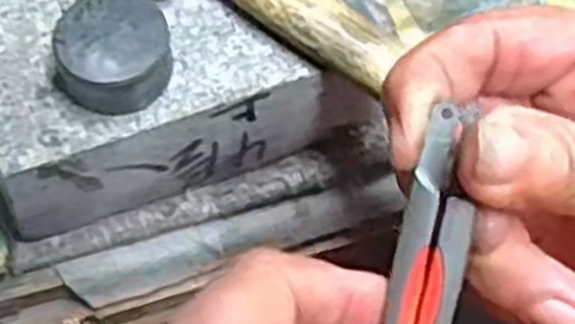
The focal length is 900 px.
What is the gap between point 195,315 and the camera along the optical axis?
179 mm

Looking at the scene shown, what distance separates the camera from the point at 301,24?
30.1 centimetres

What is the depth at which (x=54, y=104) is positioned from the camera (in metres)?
0.301

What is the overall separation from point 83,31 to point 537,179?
0.514 feet

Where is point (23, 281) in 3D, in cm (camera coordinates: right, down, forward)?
(-10.0, 4.6, 33.6)

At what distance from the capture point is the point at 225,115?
31.2 cm

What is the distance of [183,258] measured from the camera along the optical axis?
346 millimetres

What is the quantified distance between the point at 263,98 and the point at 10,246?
0.115 meters

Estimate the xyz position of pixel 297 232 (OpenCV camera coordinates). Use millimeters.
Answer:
(3, 27, 353)

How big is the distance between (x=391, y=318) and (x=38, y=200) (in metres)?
0.150

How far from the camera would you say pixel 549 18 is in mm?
220

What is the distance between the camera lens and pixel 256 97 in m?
0.307

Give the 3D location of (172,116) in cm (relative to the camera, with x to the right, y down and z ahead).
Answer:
(-3.9, -1.5, 30.1)

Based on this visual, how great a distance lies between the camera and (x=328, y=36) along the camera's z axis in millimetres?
299

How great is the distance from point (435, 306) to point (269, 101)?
0.413ft

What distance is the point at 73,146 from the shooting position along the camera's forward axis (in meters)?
0.293
